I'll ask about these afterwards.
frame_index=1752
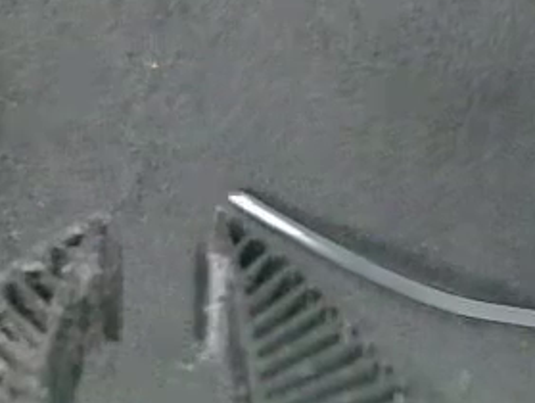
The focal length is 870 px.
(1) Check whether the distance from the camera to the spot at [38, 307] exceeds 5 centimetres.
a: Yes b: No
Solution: a: Yes
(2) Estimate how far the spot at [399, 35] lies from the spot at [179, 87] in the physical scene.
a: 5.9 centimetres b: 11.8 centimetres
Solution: a: 5.9 centimetres
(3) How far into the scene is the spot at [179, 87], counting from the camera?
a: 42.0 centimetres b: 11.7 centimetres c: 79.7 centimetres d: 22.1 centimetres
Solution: d: 22.1 centimetres
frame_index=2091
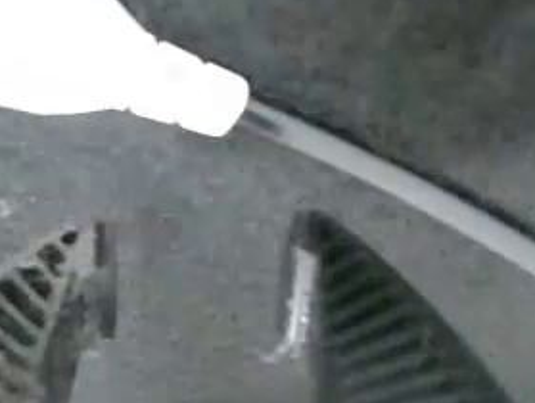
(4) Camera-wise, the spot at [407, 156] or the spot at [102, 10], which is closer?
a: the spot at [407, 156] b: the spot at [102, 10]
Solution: b: the spot at [102, 10]
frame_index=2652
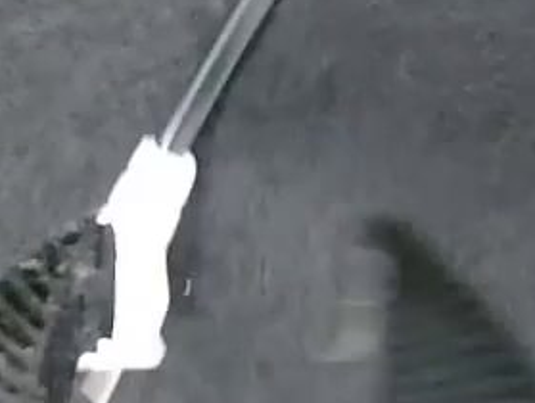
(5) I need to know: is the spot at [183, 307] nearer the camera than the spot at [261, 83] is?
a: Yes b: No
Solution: b: No
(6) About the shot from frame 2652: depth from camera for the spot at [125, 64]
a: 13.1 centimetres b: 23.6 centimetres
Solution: a: 13.1 centimetres
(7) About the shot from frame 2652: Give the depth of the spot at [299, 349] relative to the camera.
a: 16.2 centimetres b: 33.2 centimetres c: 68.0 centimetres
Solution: a: 16.2 centimetres
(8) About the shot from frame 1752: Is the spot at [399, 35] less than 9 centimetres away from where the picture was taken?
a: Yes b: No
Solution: b: No
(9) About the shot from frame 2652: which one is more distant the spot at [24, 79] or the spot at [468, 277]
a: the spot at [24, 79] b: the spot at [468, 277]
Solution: b: the spot at [468, 277]
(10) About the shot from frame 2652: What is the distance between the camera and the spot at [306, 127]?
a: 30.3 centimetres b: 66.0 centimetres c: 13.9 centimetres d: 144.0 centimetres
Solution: c: 13.9 centimetres
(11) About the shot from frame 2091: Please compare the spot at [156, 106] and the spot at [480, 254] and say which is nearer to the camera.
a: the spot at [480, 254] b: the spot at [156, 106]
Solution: b: the spot at [156, 106]
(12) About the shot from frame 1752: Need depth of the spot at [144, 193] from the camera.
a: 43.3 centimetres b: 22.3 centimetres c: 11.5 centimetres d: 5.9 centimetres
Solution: b: 22.3 centimetres
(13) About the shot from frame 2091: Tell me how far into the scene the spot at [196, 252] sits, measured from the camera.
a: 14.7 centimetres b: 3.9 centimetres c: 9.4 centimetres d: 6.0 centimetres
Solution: a: 14.7 centimetres
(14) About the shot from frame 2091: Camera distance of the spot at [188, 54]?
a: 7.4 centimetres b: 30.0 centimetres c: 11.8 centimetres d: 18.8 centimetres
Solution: c: 11.8 centimetres
